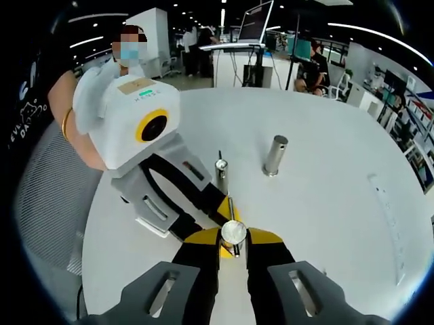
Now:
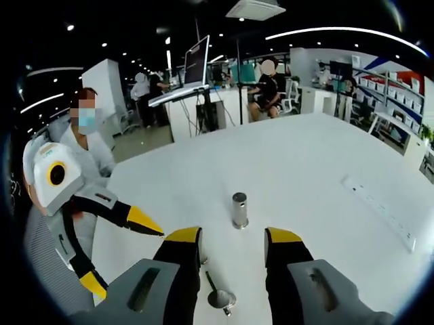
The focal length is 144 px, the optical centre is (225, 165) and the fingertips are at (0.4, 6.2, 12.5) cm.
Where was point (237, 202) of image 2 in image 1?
[278, 144]
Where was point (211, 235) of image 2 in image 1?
[240, 172]
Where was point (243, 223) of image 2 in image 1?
[273, 172]
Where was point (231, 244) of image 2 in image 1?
[256, 188]
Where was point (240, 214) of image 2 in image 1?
[274, 160]
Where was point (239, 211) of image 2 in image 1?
[275, 155]
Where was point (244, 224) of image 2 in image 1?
[273, 173]
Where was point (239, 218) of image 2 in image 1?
[271, 165]
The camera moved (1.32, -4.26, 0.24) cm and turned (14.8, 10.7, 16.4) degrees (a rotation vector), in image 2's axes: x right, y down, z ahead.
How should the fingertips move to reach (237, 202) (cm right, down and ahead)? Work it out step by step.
Same point in image 1: (278, 144)
Lens distortion: too large to triangulate
Depth by eye ≈ 17.9 cm
Right of the camera ≈ 1.5 cm
Down from the camera ≈ 4.8 cm
From the fingertips = (right, down, depth) − fingertips = (1.5, 4.8, 17.9) − (0.4, 6.2, 12.5) = (1.1, -1.4, 5.4) cm
Between the fingers? no
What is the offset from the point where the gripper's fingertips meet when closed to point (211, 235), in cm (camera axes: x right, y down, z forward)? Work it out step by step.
Same point in image 1: (240, 172)
Lens distortion: too large to triangulate
Depth by eye ≈ 20.4 cm
Right of the camera ≈ -2.2 cm
Down from the camera ≈ 11.0 cm
From the fingertips = (right, down, depth) − fingertips = (-2.2, 11.0, 20.4) − (0.4, 6.2, 12.5) = (-2.6, 4.8, 7.9) cm
Between the fingers? no
